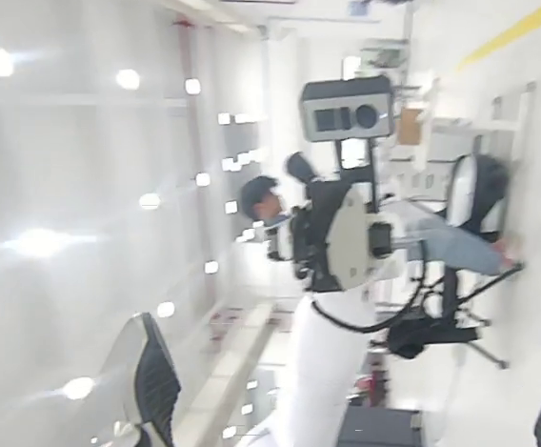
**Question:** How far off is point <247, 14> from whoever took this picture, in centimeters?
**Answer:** About 744.3 centimeters.

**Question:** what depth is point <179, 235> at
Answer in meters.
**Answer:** Around 7.069 meters.

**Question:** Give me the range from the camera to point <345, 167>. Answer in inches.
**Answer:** Around 15.2 inches.

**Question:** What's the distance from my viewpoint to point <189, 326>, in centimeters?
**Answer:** Roughly 708.2 centimeters.

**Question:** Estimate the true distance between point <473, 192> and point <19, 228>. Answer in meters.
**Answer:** Somewhere around 4.476 meters.

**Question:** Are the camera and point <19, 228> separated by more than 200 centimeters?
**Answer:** yes

